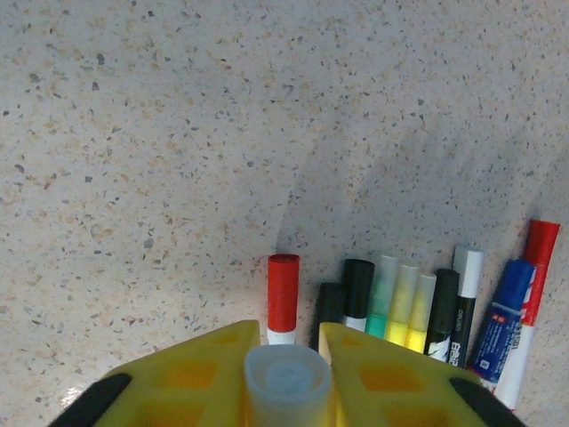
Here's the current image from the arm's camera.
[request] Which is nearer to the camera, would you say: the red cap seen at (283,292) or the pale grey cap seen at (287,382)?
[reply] pale grey cap
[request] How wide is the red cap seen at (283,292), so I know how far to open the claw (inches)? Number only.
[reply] 0.6
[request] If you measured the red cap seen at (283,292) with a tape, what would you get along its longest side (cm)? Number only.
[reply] 4.1
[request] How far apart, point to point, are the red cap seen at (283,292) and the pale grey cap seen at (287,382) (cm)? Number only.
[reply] 11.4
